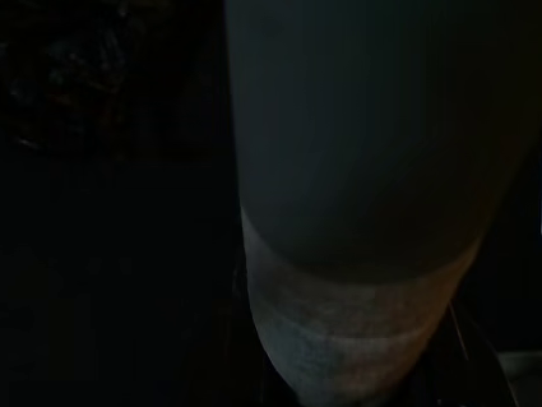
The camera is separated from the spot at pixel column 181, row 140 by 63.1 cm.
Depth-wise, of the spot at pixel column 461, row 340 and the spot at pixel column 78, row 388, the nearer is the spot at pixel column 461, row 340.
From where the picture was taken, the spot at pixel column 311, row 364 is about 6.2 cm away.
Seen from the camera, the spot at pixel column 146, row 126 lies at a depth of 63.8 cm.
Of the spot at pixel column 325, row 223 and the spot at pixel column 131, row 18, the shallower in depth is the spot at pixel column 325, row 223.
